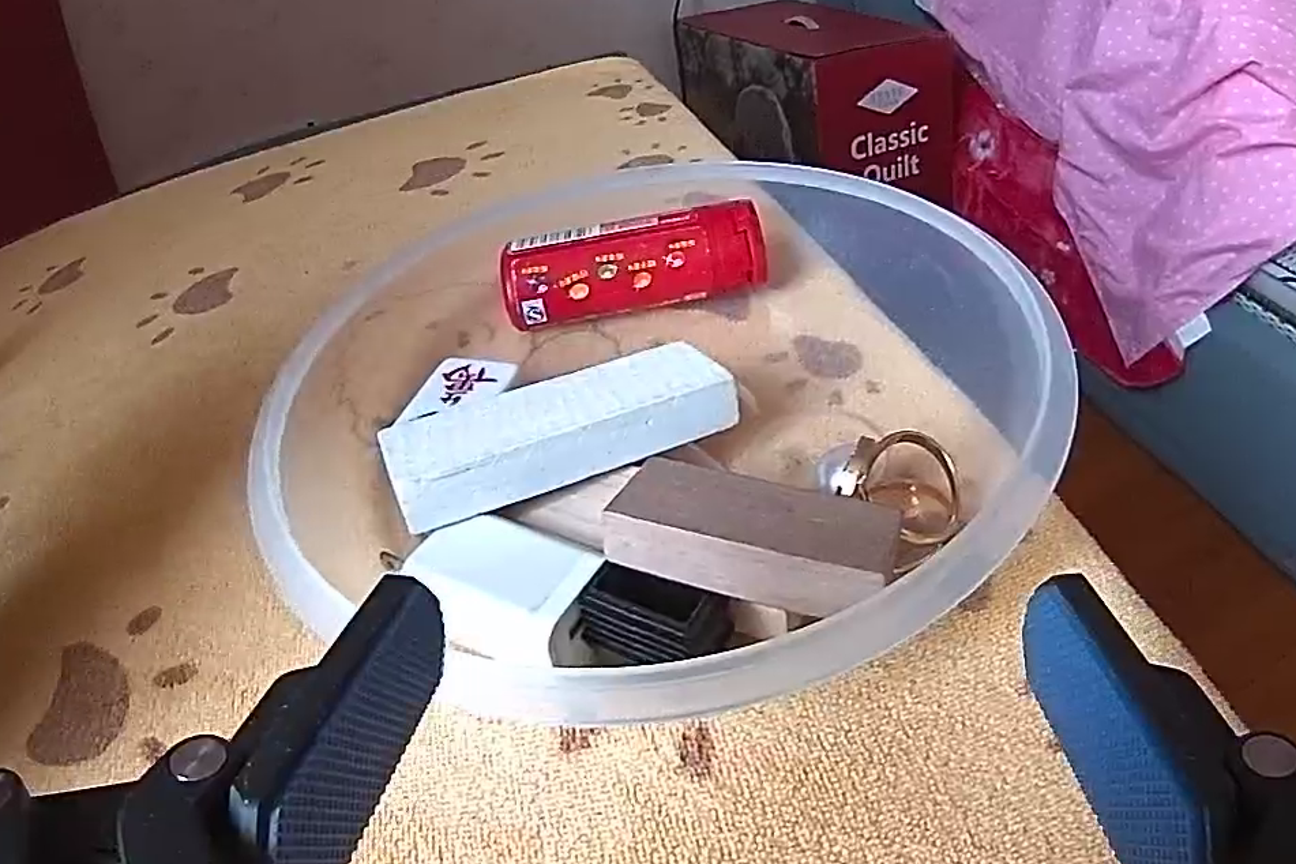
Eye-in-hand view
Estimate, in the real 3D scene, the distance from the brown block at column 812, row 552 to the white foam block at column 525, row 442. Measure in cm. approx. 7.4 cm
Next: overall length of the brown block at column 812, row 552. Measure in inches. approx. 2.3 in
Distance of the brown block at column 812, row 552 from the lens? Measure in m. approx. 0.160 m
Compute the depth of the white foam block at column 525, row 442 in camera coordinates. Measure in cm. approx. 19.2 cm
